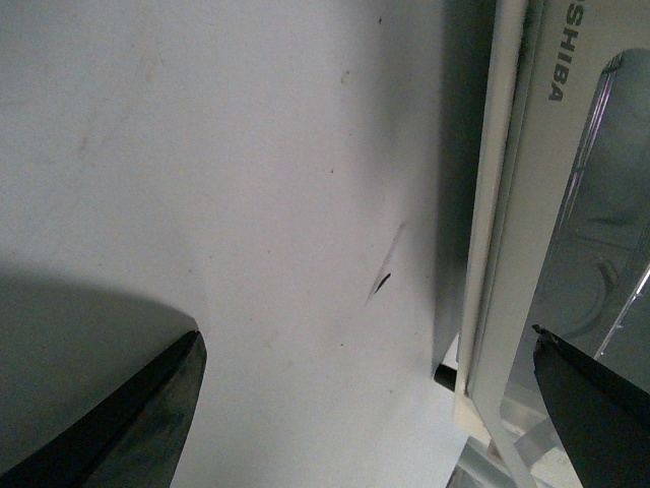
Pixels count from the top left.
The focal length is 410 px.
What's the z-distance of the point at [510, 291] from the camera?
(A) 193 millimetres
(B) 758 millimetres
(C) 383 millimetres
A
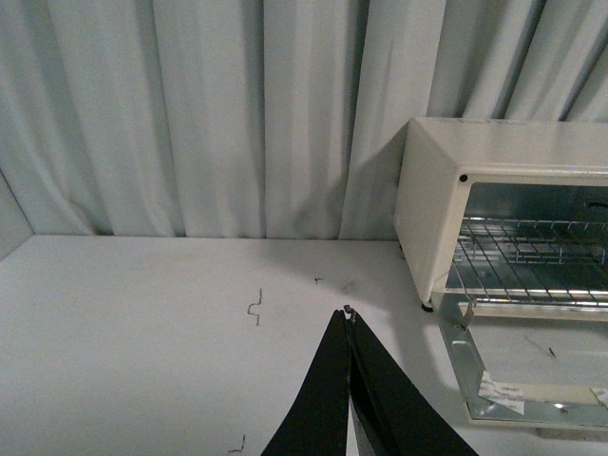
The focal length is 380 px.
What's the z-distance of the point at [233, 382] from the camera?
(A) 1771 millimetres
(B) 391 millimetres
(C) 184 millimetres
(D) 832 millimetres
B
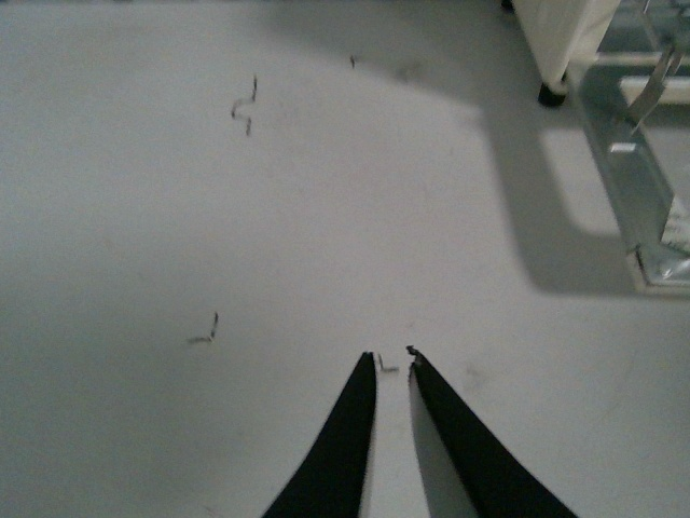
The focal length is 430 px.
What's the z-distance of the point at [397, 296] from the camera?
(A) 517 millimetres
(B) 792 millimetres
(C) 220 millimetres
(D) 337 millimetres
C
